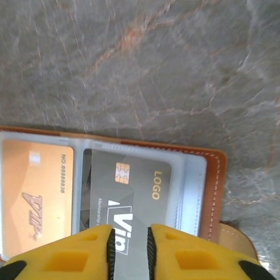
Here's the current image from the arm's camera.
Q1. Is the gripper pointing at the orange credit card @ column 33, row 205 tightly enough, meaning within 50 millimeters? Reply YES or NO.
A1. NO

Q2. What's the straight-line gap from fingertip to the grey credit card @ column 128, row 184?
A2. From the end effector fingertips to the grey credit card @ column 128, row 184 it is 44 millimeters.

